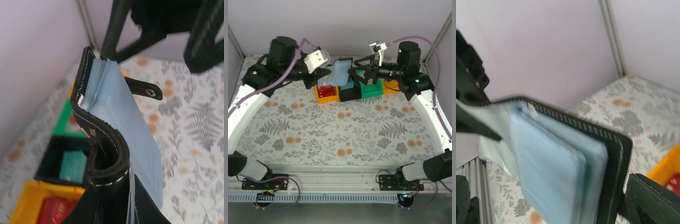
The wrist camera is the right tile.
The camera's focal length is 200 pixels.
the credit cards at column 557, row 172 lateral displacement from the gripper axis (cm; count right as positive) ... 0.4
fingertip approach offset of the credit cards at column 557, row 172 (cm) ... 1.5
